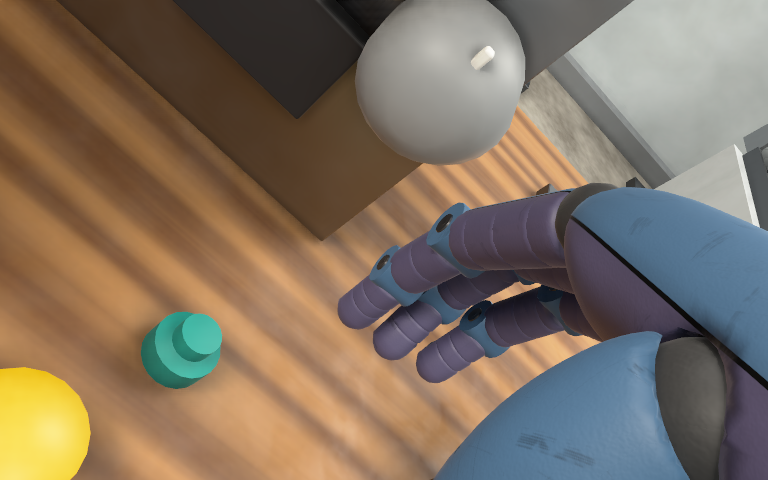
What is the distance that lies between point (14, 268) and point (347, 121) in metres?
0.215

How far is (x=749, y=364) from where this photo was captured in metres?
0.075

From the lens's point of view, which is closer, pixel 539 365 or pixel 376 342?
pixel 376 342

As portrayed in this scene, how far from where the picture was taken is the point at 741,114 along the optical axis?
364.7 centimetres

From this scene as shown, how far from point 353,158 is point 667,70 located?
3637 mm

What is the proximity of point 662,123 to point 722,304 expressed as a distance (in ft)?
13.410

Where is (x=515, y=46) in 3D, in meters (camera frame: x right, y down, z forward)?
(0.070, -0.103, 0.352)

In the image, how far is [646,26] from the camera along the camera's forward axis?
11.541 ft

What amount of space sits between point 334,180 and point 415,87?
0.156 m

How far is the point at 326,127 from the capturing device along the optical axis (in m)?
0.449

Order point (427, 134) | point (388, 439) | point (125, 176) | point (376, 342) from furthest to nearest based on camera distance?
point (388, 439), point (125, 176), point (427, 134), point (376, 342)

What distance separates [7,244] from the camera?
13.83 inches

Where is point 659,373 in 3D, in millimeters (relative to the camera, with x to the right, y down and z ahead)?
(35, 17, 84)

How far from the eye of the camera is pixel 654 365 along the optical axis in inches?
3.28

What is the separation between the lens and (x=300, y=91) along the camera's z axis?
1.320ft

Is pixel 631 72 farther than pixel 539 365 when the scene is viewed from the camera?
Yes

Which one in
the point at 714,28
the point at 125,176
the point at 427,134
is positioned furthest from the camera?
the point at 714,28

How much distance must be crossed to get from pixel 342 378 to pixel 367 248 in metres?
0.124

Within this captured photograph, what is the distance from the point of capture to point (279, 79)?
402 millimetres

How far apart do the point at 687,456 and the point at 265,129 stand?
417 mm

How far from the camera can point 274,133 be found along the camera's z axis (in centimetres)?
46.4

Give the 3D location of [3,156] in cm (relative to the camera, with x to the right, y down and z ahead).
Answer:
(-21.4, -4.7, 37.3)
